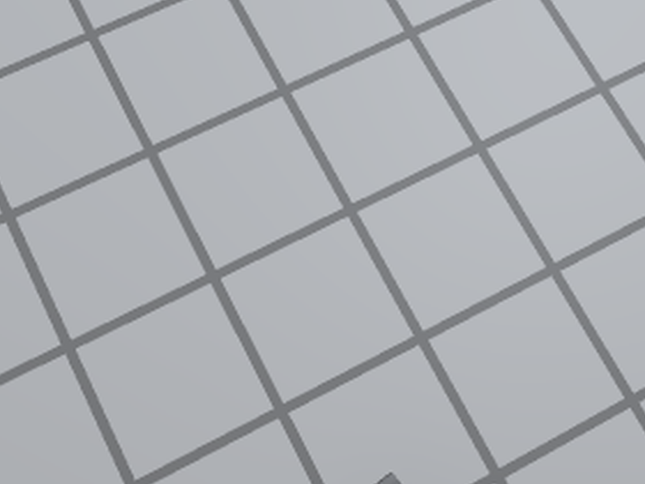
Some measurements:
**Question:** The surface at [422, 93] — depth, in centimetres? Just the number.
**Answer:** 12.7

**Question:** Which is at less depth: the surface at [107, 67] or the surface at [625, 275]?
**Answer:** surface at [625, 275]

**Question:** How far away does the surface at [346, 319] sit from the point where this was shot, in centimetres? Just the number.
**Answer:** 11.5

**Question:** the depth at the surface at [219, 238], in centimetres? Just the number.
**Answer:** 12.1

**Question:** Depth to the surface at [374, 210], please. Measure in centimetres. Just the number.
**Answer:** 12.1

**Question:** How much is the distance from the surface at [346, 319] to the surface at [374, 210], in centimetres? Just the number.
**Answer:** 1.8

